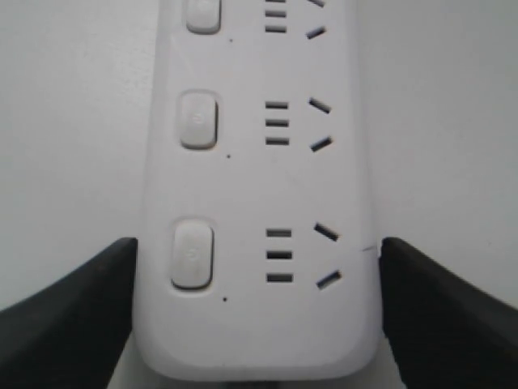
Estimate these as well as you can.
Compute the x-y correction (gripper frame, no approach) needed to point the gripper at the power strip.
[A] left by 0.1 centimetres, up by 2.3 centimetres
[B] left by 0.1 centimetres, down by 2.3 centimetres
[A] left by 0.1 centimetres, up by 2.3 centimetres
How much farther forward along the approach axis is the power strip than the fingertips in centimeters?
0.7 centimetres
